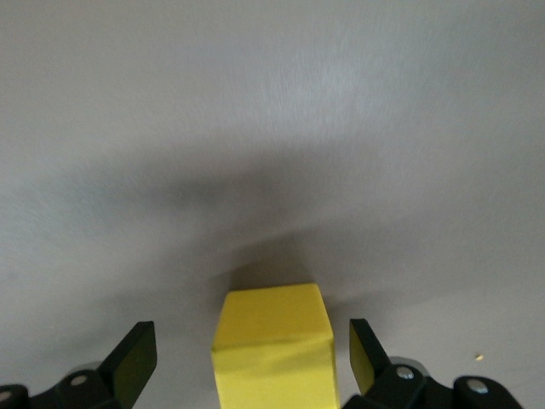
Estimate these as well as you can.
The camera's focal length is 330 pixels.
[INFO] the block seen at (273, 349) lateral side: right
